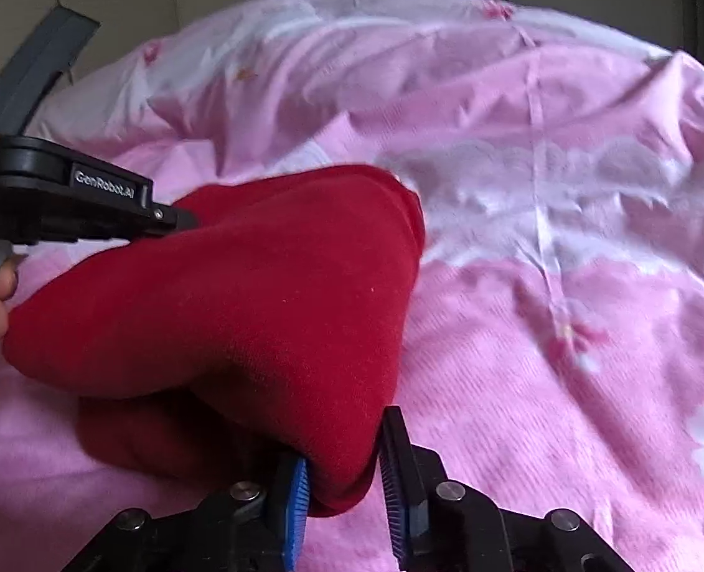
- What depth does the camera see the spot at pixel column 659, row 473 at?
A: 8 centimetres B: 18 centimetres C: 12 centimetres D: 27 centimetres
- C: 12 centimetres
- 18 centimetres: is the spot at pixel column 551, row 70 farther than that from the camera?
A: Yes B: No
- A: Yes
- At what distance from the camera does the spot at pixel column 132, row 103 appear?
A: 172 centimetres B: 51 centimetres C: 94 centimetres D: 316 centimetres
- B: 51 centimetres
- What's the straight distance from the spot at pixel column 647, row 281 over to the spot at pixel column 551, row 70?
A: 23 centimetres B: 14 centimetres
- A: 23 centimetres
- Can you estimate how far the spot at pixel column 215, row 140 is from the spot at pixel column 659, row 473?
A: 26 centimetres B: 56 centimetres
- B: 56 centimetres
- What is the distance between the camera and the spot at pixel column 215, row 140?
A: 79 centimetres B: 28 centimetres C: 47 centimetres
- C: 47 centimetres
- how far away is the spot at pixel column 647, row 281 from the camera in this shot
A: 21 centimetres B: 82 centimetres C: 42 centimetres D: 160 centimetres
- A: 21 centimetres
